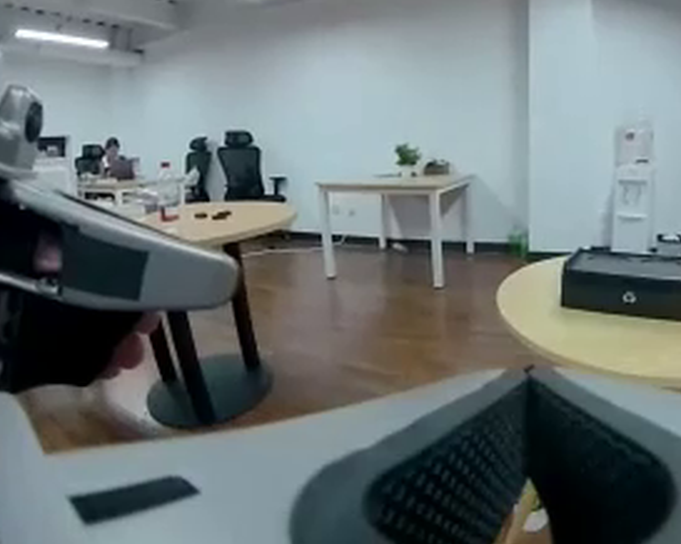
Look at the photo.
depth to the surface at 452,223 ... 11.3 ft
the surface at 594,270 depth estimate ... 1.7 ft
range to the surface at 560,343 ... 1.6 ft
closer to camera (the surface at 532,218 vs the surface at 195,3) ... the surface at 532,218
